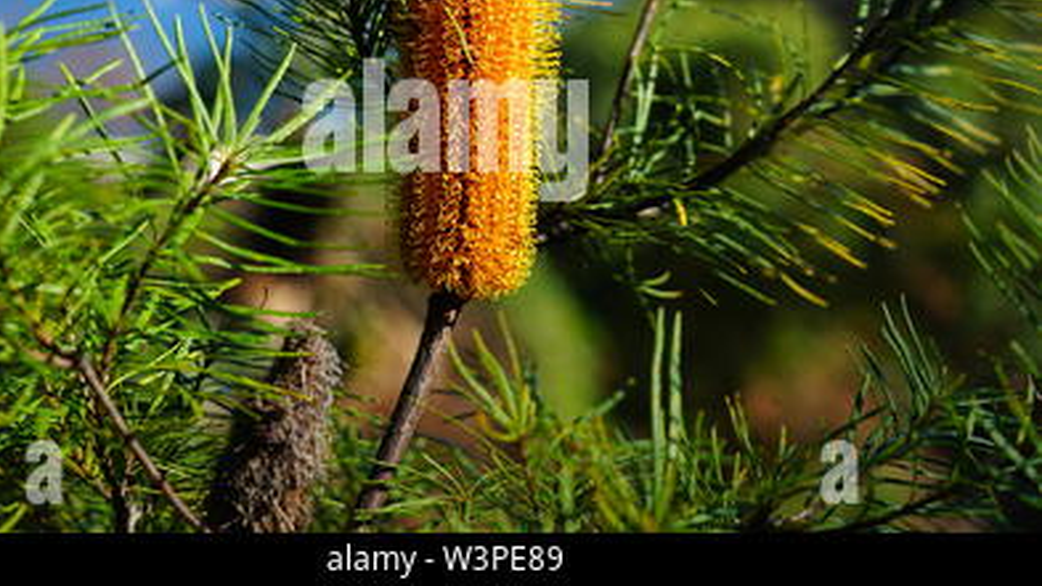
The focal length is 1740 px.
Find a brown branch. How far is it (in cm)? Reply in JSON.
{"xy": [409, 404], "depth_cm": 72.3}
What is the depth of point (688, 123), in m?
0.832
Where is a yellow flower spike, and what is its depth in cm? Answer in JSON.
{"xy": [499, 160], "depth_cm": 71.2}
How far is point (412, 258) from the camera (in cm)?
72.3
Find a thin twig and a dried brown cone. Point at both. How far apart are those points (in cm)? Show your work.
Thin twig: pixel (820, 91), depth ≈ 76.7 cm
Dried brown cone: pixel (279, 444), depth ≈ 68.2 cm
Offset in the image plane ≈ 27.0 cm
Depth offset = 76.7 − 68.2 = 8.5 cm
Straight-line distance = √(offset in the image plane² + depth offset²) = √(27.0² + 8.5²) = 28.3 cm
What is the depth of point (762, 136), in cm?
78.0
